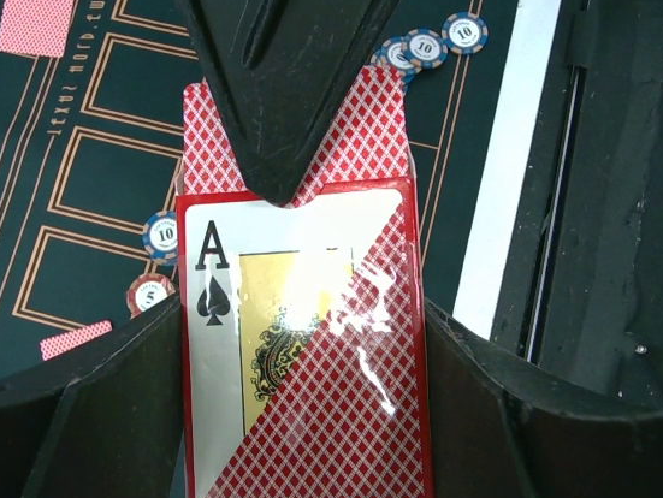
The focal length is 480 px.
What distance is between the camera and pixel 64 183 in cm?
40.2

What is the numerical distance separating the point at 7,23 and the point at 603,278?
570mm

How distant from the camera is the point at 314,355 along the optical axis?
120 millimetres

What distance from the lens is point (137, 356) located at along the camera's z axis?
0.303 feet

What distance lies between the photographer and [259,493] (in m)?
0.119

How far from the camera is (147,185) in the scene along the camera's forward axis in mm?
401

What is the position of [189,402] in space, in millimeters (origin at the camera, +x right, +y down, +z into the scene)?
(-20, 22, 67)

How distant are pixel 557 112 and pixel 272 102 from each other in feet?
1.227

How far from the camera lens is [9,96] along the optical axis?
414mm

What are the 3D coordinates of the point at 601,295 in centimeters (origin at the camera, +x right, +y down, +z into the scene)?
(21.9, 3.8, 38.7)

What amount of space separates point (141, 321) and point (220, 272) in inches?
0.93

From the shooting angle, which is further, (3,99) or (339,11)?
(3,99)

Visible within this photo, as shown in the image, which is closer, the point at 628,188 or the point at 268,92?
the point at 268,92

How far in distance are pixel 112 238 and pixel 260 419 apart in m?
0.327

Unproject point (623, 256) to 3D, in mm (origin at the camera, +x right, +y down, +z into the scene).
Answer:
(240, 6, 391)

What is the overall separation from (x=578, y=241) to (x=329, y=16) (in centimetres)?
35.6

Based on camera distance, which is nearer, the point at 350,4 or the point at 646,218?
the point at 350,4

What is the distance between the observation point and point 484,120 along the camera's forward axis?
40.8 cm

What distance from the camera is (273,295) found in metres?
0.123

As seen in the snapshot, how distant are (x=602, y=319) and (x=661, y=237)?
0.086 m

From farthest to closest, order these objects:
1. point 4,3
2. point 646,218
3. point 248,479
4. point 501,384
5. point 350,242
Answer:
point 4,3, point 646,218, point 350,242, point 248,479, point 501,384

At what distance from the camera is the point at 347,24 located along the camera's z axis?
107 mm

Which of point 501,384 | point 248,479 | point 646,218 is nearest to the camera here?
point 501,384
